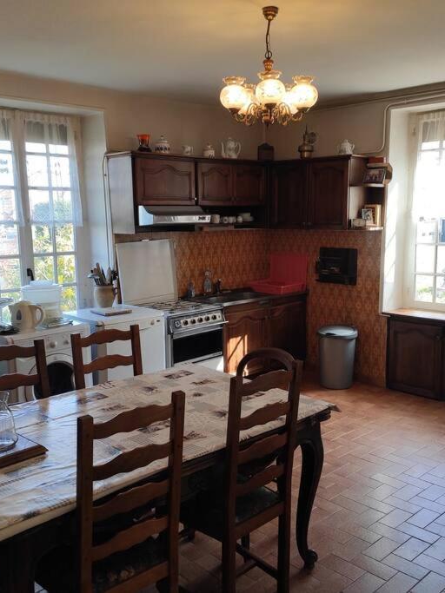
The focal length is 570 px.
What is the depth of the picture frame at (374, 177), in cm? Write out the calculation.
Edges: (363, 178), (386, 178)
Real span: about 20.5 cm
Span in the image = 386 - 363 = 23 px
Distance = focal length * real span / span in the image = 570 * 20.5 / 23 = 508.0 cm
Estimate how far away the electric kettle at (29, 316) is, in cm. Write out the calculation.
Edges: (10, 314), (44, 314)
Real span: about 23.8 cm
Span in the image = 44 - 10 = 34 px
Distance = focal length * real span / span in the image = 570 * 23.8 / 34 = 399.0 cm
